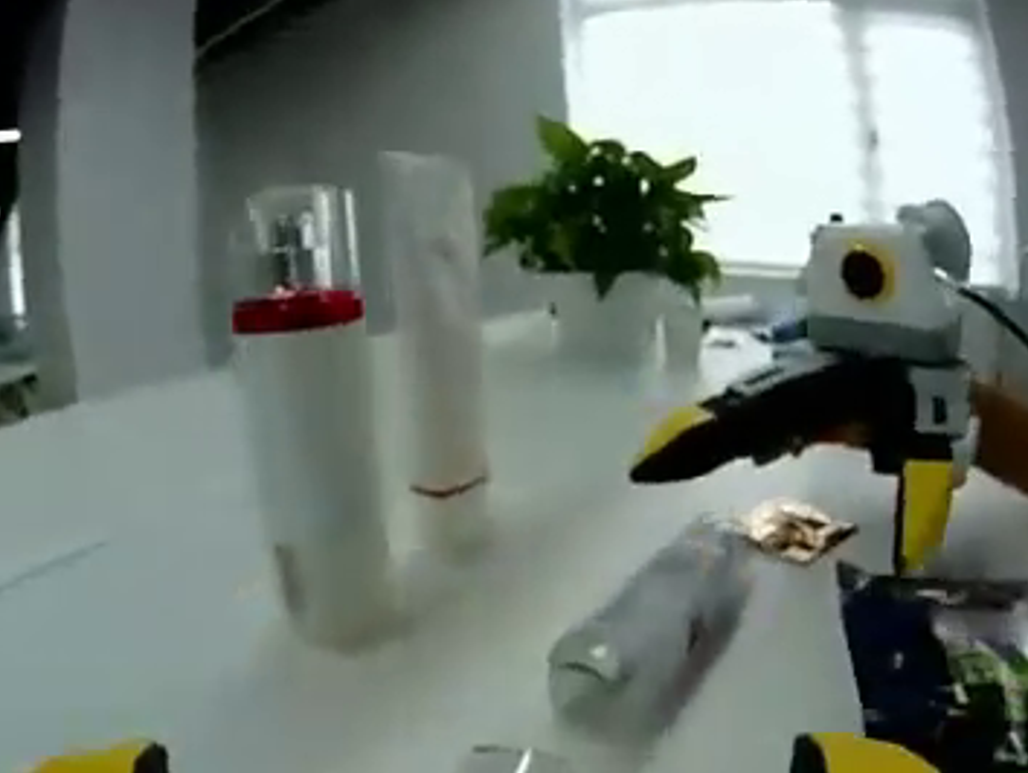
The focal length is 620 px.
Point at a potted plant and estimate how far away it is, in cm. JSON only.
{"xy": [605, 225], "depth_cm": 82.6}
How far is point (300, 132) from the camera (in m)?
3.009
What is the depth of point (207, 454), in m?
0.496
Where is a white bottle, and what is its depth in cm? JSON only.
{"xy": [303, 350], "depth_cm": 19.1}
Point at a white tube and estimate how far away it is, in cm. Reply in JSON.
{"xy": [431, 219], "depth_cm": 25.6}
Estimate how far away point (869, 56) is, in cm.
149.9
